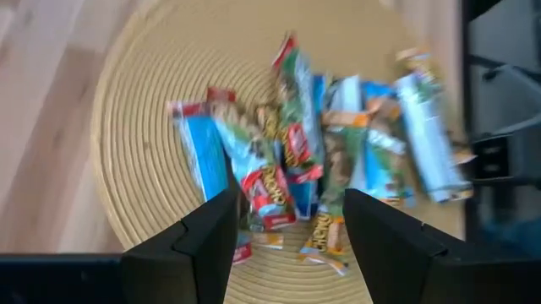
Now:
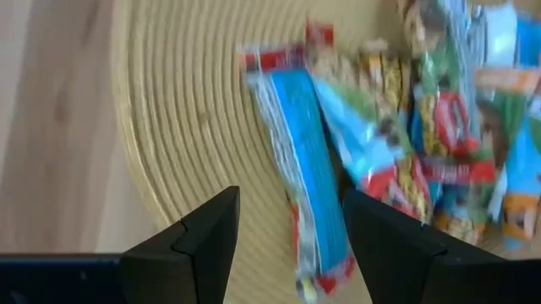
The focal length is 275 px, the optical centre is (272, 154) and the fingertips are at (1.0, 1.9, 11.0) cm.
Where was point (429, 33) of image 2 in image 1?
[288, 91]
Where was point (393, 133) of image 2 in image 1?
[260, 151]
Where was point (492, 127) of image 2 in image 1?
[341, 149]
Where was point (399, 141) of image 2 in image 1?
[264, 156]
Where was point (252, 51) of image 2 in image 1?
[177, 104]
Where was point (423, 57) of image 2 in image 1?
[282, 105]
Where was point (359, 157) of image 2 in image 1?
[240, 167]
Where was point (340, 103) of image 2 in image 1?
[229, 134]
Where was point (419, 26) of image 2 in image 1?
[281, 87]
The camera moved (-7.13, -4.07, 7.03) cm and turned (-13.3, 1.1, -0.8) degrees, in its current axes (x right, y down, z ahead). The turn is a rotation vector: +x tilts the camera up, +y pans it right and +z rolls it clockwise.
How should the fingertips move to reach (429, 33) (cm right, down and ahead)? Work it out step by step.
Match in image 1: (288, 91)
Lens distortion: small
Without the rotation = (288, 91) rotated by (13.3, -1.1, 0.8) degrees = (285, 19)
Shift in x = 285 − 429 = -144 px
Pixels from centre = 285 − 272 = 13 px
Depth = (focal length × move right − pixels from centre × move ahead) ÷ shift = (275 × (-7.13) − 13 × 7.03) ÷ (-144) = (-1960.75 − 91.39) ÷ (-144) = -2052.14 ÷ (-144) = 14.3 cm
Right of the camera ≈ 8.3 cm
Down from the camera ≈ -6.4 cm
Offset = (right, down, depth) − fingertips = (8.3, -6.4, 14.3) − (1.0, 1.9, 11.0) = (7.3, -8.3, 3.3) cm
Between the fingers? no
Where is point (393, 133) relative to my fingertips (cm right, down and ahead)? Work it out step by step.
Match in image 1: (260, 151)
Lens distortion: small
Without the rotation = (260, 151) rotated by (13.3, -1.1, 0.8) degrees = (255, 86)
Shift in x = 255 − 393 = -138 px
Pixels from centre = 255 − 272 = -17 px
Depth = (focal length × move right − pixels from centre × move ahead) ÷ shift = (275 × (-7.13) − (-17) × 7.03) ÷ (-138) = (-1960.75 − (-119.51)) ÷ (-138) = -1841.24 ÷ (-138) = 13.3 cm
Right of the camera = (x − centre x) × depth ÷ focal length = (393 − 272) × 13.3 ÷ 275 = 5.9 cm
Down from the camera = (y − centre y) × depth ÷ focal length = (133 − 154) × 13.3 ÷ 275 = -1.0 cm
Offset = (right, down, depth) − fingertips = (5.9, -1.0, 13.3) − (1.0, 1.9, 11.0) = (4.9, -2.9, 2.3) cm
Between the fingers? no
